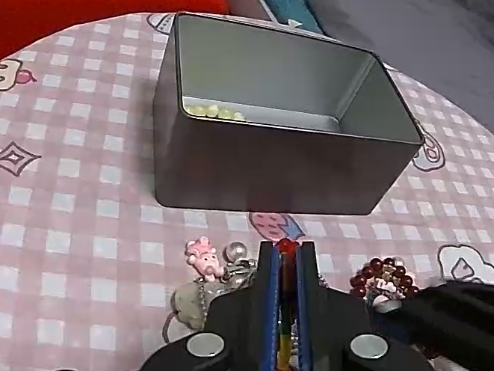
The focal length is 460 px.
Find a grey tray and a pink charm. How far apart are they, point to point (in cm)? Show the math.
Grey tray: at (327, 143), depth ≈ 23.5 cm
Pink charm: at (202, 258), depth ≈ 22.5 cm
Difference across the image ≈ 8.5 cm
Depth difference = 23.5 - 22.5 = 1.0 cm
Total distance = sqrt(difference across the image^2 + depth difference^2) = sqrt(8.5^2 + 1.0^2) = 8.6 cm
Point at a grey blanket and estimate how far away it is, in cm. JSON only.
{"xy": [460, 31], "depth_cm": 119.2}
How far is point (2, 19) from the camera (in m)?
0.94
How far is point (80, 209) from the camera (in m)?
0.22
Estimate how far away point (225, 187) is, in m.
0.24
